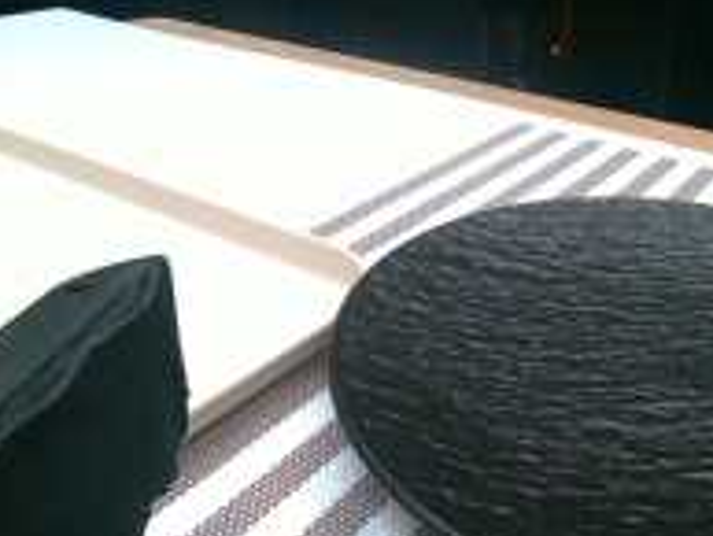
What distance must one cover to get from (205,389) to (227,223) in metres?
0.103

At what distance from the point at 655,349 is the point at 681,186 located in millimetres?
169

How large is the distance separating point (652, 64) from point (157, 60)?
148.1 centimetres

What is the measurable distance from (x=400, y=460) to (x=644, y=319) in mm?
114

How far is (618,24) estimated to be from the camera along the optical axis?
1.807 meters

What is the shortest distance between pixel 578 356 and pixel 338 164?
0.209 m

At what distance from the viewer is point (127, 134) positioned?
1.531ft

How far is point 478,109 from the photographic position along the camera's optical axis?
0.507 m

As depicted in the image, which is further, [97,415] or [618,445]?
[618,445]

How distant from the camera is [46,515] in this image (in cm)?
6.9

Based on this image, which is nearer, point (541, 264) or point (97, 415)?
point (97, 415)

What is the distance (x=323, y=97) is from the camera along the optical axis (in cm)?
52.8

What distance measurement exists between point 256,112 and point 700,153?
0.864ft

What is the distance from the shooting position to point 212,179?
0.407 meters

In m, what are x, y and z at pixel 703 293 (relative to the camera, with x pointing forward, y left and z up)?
(0.271, -0.123, -0.009)

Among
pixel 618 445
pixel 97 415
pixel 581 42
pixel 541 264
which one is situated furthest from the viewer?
pixel 581 42

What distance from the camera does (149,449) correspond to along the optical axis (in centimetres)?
8.4

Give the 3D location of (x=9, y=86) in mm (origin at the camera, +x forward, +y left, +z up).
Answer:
(550, 221, 118)

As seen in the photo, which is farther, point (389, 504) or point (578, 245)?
point (578, 245)

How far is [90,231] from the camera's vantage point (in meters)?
0.350

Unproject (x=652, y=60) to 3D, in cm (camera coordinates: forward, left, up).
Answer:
(178.3, -69.0, 48.4)

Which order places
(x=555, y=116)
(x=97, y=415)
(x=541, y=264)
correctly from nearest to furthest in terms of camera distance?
(x=97, y=415)
(x=541, y=264)
(x=555, y=116)

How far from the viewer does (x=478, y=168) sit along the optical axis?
41.5 centimetres
